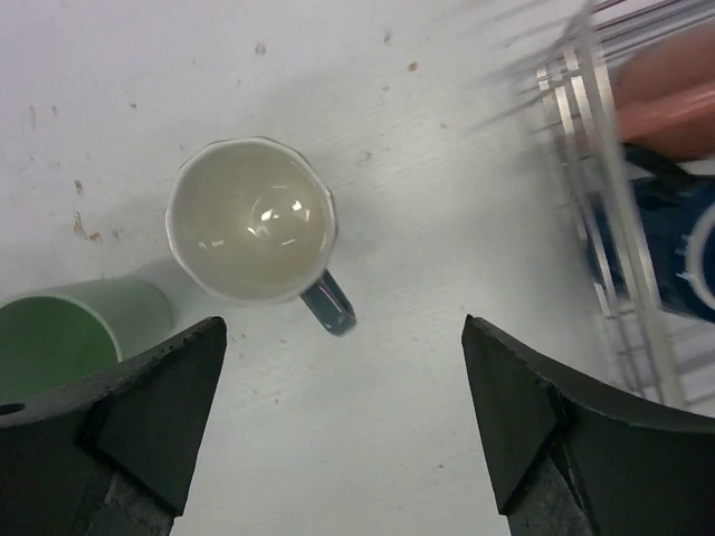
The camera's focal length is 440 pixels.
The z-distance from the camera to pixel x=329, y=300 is 23 cm.
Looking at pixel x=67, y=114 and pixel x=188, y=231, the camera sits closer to pixel x=188, y=231.
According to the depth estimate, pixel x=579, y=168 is 33 cm from the camera.
